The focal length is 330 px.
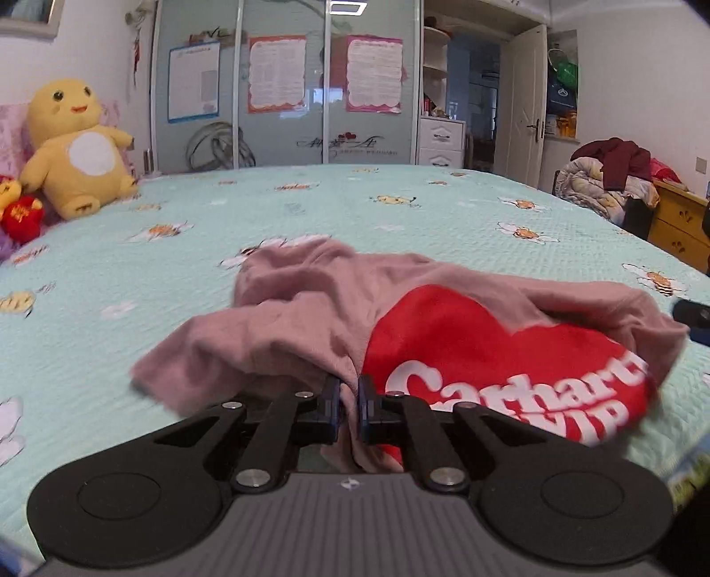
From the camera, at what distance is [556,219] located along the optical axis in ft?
2.606

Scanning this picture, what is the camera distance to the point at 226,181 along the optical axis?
43.94 inches

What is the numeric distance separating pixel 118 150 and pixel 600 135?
9.730 ft

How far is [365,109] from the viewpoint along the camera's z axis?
213.3 cm

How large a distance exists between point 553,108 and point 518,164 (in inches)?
25.94

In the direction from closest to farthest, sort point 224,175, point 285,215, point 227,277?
point 227,277 → point 285,215 → point 224,175

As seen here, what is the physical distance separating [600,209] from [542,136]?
4.235 feet

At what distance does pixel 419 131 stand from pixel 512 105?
3.992 ft

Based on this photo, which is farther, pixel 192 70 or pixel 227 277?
pixel 192 70

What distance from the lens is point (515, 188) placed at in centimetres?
118.2

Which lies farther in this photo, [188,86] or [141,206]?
[188,86]

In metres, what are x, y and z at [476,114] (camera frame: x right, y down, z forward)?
(1.575, -2.319, 3.423)

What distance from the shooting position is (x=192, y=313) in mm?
335

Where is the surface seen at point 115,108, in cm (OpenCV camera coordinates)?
(-126.2, -103.6, 120.9)

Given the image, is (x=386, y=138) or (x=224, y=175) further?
(x=386, y=138)

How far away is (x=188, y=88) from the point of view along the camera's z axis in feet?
6.078

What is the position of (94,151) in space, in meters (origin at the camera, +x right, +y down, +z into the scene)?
(-0.938, -0.551, 0.846)

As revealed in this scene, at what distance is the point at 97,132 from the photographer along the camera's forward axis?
864 mm

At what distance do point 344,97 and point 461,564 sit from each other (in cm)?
254.1

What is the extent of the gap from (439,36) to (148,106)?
2.360m

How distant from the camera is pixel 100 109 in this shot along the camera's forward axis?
0.864m

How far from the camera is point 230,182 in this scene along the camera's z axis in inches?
43.11

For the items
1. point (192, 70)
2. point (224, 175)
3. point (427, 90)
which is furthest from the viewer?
point (427, 90)
